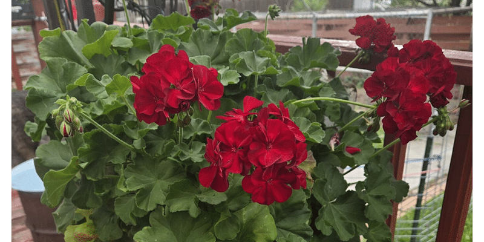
I'm wondering whether the flower cluster located at (256, 150) is less wide than 10 centimetres. Format: JSON
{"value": true}
In the real world, how wide is the flower stalk located at (334, 100), in cm? Format: JSON
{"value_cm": 0.4}
Which is nearest the camera out of the green leaf located at (51, 85) and the flower cluster located at (256, 150)? Format: JSON
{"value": "flower cluster"}
